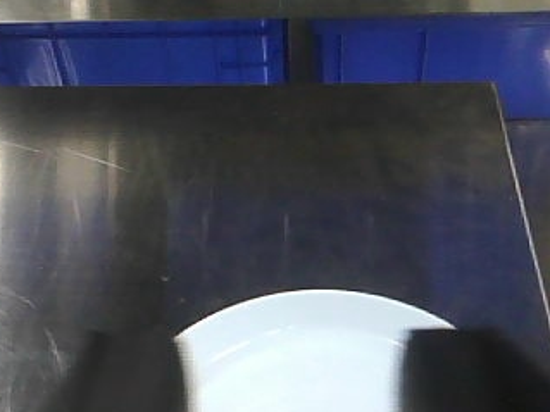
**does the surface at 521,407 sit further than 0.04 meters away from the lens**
Yes

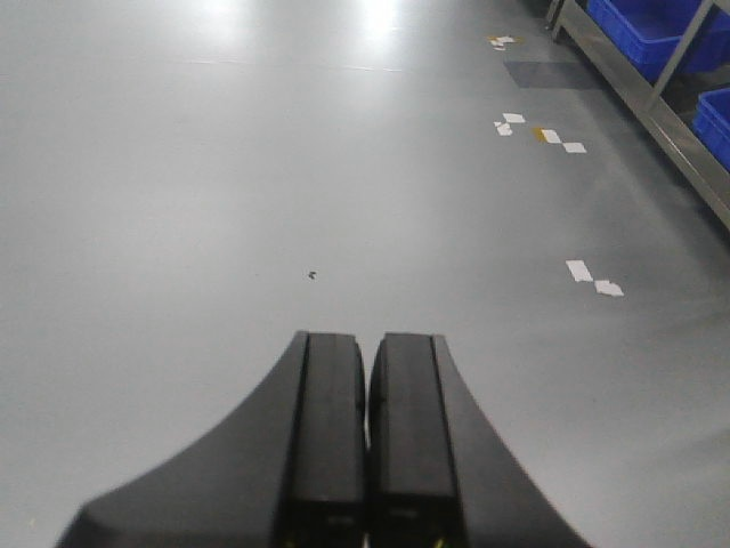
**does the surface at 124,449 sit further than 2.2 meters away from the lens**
No

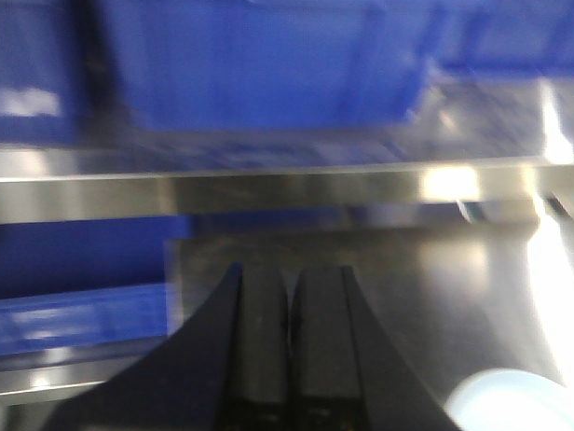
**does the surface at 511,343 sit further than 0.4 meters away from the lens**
Yes

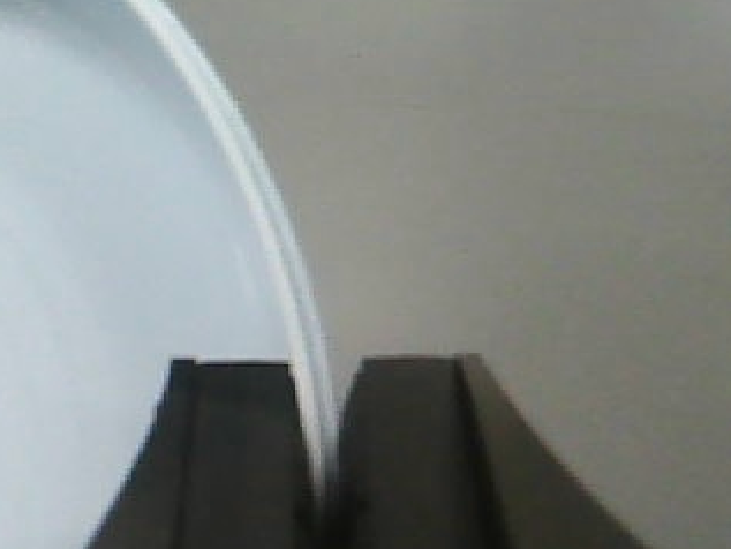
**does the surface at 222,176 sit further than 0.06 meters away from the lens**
Yes

